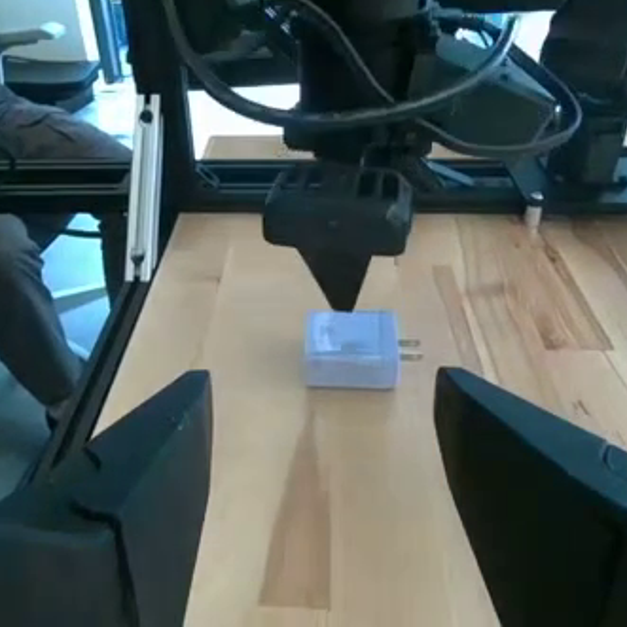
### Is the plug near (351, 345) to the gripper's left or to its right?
Right, no doubt.

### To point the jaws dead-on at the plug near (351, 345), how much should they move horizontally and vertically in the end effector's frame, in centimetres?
Go 3.3 centimetres right and 10.2 centimetres down.

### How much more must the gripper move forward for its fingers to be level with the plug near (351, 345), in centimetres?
23.0 centimetres from the fingertips.

